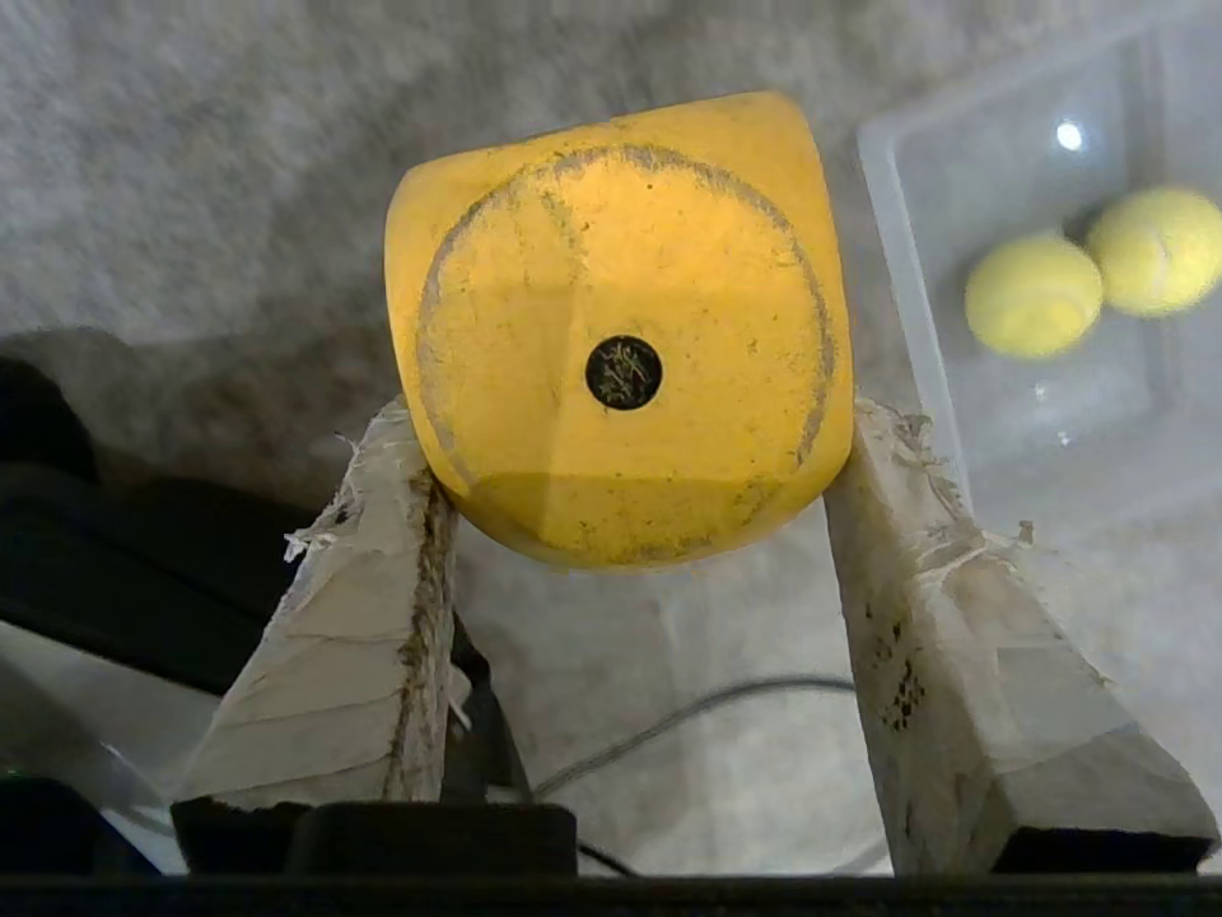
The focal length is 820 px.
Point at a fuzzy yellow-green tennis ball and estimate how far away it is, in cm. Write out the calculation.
Position in the image: (1160, 237)
Opposite edges: (1140, 191), (1184, 308)
Apparent size = √((1184 − 1140)² + (308 − 191)²) = 125 px
True size ≈ 6.7 cm
Depth = focal length × true size ÷ apparent size = 820 × 6.7 ÷ 125 = 44.0 cm
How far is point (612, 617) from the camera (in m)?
0.588
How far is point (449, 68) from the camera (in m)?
0.421
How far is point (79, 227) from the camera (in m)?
0.452
